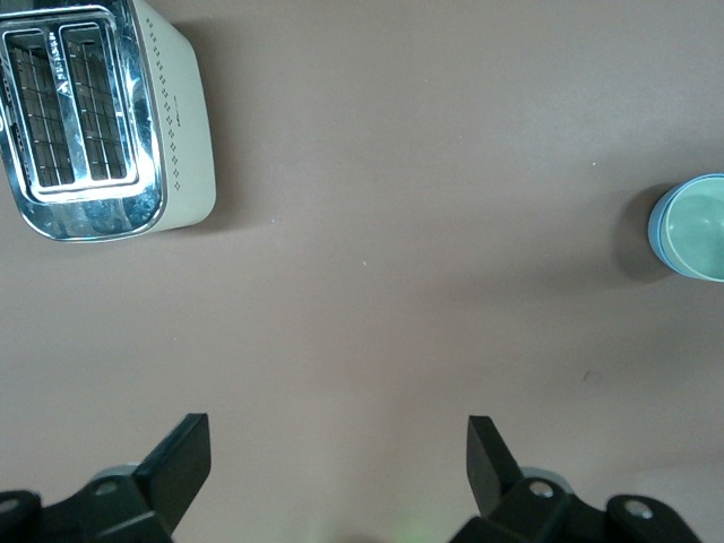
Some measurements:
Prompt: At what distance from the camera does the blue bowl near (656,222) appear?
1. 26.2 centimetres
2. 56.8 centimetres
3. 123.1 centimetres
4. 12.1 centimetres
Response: 2.

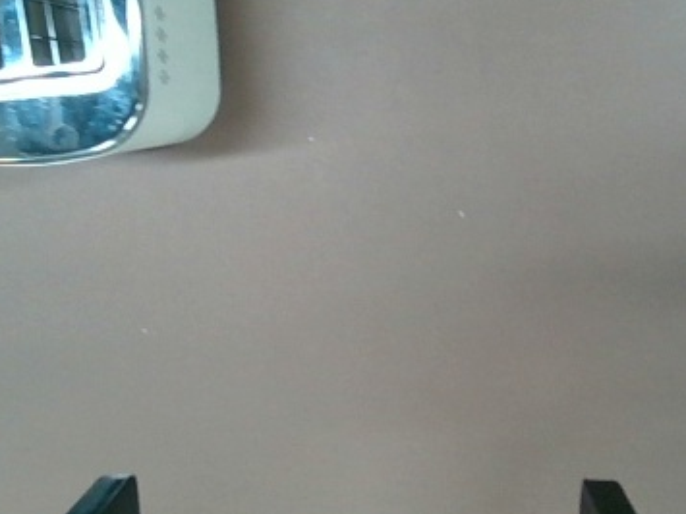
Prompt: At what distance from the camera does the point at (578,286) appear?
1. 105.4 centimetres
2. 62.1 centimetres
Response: 2.

